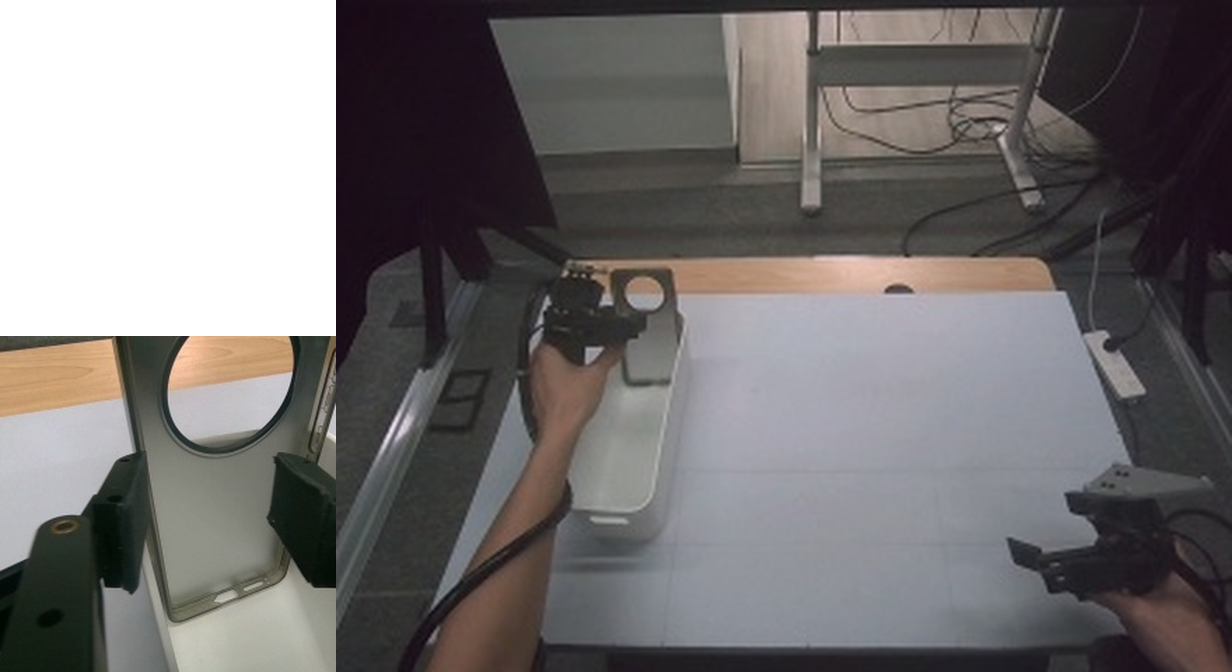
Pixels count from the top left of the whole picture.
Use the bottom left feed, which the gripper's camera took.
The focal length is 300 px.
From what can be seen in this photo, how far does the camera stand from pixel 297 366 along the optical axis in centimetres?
10.8

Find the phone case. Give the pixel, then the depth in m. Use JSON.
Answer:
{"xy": [210, 441], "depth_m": 0.125}

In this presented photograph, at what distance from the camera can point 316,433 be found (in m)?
0.12

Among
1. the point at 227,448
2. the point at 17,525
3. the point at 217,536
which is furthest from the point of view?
the point at 17,525

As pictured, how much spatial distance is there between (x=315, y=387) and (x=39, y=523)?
0.586ft

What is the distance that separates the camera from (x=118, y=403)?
0.827 feet

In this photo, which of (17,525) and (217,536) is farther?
(17,525)

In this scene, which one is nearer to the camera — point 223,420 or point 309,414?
point 309,414

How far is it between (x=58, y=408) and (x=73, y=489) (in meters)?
0.10

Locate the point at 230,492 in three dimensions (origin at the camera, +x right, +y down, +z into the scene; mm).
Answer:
(28, -5, 136)

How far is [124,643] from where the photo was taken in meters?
0.18

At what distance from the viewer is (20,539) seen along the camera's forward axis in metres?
0.20

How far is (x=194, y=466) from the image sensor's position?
120mm

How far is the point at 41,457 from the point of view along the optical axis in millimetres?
227

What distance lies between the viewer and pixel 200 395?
10.22 inches

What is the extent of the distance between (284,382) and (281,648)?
0.732 feet

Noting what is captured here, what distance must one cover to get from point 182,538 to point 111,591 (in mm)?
71

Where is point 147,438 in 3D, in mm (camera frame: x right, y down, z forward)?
(-6, -21, 97)
